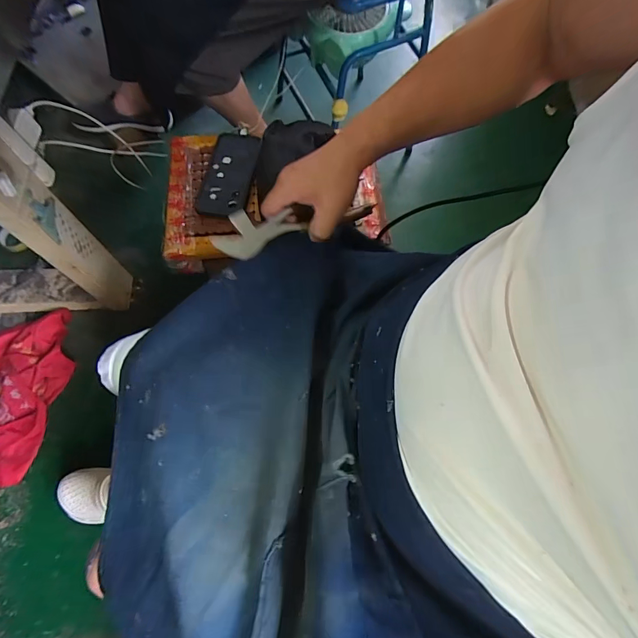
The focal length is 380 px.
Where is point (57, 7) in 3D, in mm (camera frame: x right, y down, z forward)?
(-865, -1029, 1265)

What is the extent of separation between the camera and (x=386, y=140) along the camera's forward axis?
1.277ft

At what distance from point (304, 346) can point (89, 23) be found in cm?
154.9

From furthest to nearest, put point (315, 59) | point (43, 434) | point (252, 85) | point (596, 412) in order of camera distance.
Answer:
point (252, 85) > point (315, 59) > point (43, 434) > point (596, 412)

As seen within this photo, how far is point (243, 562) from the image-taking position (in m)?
0.352

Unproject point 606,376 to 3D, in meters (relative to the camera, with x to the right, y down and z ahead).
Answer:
(0.138, 0.027, 0.183)

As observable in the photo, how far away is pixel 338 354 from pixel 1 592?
0.995 metres

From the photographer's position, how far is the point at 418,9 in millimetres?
1088

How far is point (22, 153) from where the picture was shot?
0.637m

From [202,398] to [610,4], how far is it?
0.450m

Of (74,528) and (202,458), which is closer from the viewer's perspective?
(202,458)

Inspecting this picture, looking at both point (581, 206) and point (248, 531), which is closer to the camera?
point (581, 206)

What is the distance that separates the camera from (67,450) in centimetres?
92.9

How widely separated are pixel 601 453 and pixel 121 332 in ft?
3.623

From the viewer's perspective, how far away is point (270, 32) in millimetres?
911

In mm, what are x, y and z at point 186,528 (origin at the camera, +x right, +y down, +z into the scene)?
(-124, 196, 360)

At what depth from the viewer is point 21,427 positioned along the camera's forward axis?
92.5 cm

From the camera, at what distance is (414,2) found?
1074mm

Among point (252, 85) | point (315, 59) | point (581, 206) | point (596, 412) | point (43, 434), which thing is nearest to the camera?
point (596, 412)

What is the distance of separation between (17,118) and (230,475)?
2.244 ft

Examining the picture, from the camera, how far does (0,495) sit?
0.882 meters

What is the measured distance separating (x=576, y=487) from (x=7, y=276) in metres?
1.227
